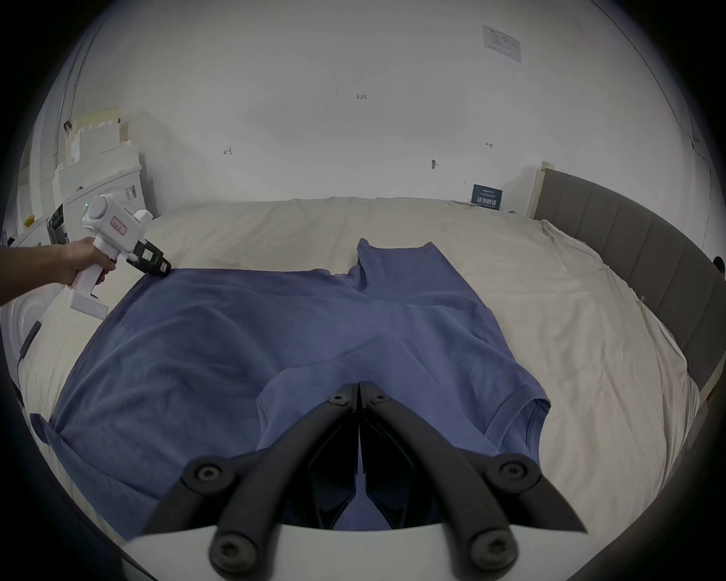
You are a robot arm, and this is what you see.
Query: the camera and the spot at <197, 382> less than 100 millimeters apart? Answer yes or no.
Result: no
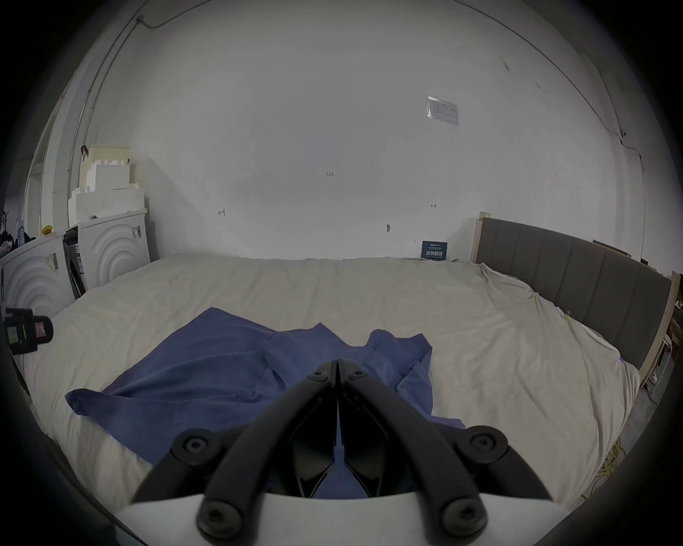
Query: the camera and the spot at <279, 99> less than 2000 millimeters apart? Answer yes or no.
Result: yes
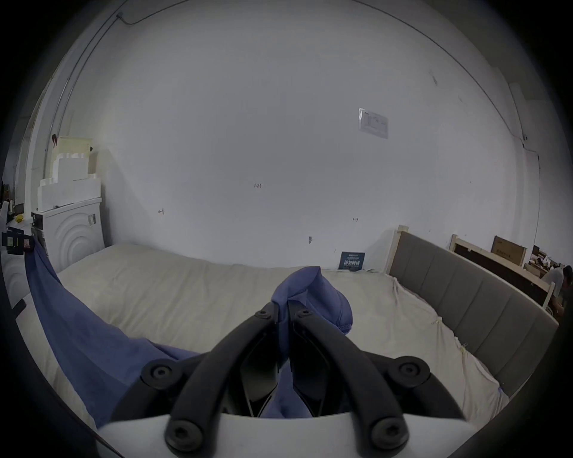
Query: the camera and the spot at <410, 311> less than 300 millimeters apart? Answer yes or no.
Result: no
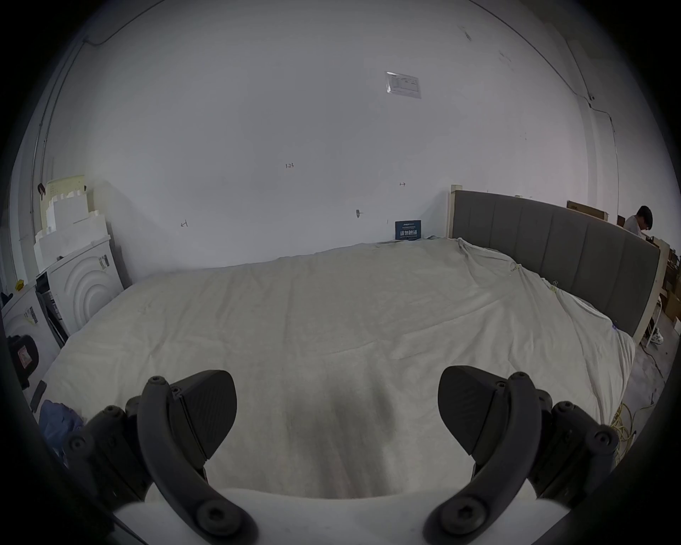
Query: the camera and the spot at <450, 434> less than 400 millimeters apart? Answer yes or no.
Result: yes
